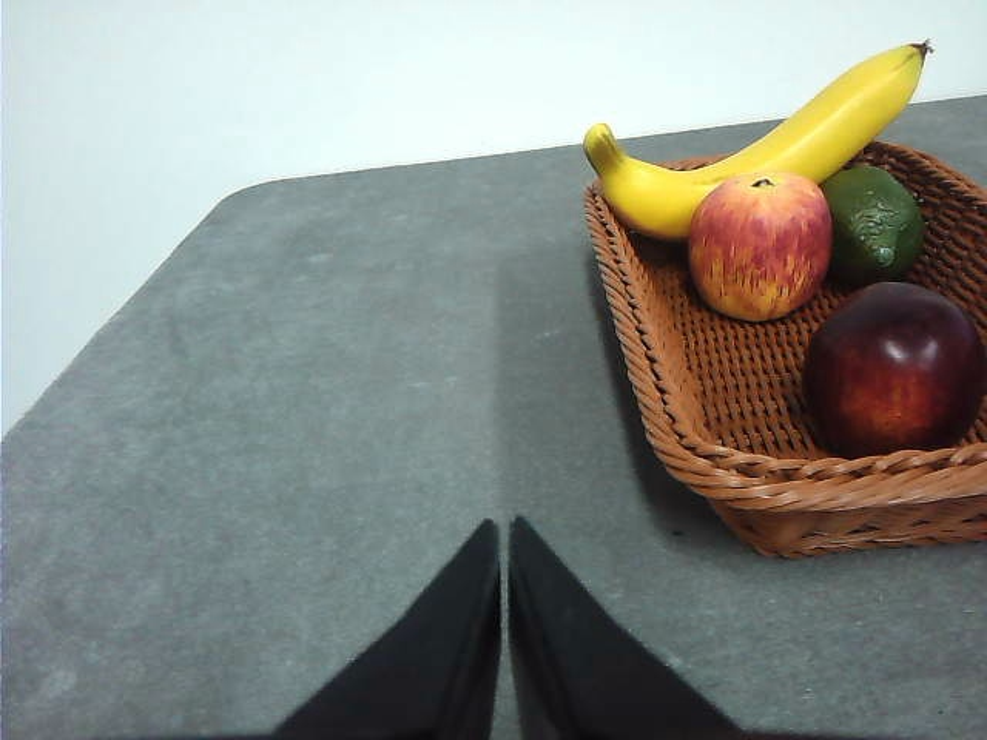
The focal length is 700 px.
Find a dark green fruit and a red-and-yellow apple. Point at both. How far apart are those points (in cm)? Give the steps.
Dark green fruit: at (873, 221), depth ≈ 35.1 cm
Red-and-yellow apple: at (759, 244), depth ≈ 33.3 cm
Offset in the image plane ≈ 6.5 cm
Depth offset = 35.1 − 33.3 = 1.8 cm
Straight-line distance = √(offset in the image plane² + depth offset²) = √(6.5² + 1.8²) = 6.7 cm
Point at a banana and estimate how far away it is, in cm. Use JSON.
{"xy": [756, 147], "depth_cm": 39.8}
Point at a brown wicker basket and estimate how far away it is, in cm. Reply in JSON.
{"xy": [725, 463], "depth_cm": 20.7}
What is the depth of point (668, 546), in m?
0.266
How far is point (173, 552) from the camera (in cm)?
29.3
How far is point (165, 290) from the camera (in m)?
0.514
